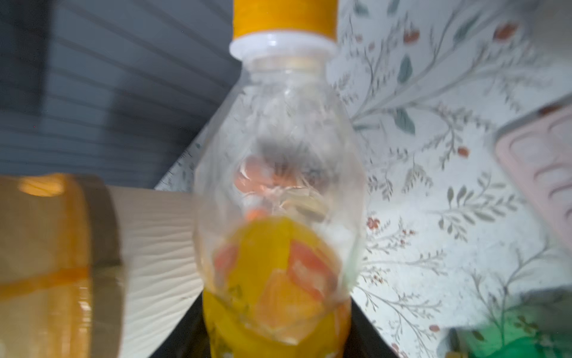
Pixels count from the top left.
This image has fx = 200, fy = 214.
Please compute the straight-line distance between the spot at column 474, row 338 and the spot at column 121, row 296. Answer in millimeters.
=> 336 millimeters.
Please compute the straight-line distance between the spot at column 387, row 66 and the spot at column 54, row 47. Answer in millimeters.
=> 474 millimeters.
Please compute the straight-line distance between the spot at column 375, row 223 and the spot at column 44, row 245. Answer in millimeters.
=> 329 millimeters.
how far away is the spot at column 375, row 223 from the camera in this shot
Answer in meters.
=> 0.235 meters.
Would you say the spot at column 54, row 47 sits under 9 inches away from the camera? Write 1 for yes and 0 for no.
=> 0
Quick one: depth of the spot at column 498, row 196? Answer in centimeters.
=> 17.3 centimeters.
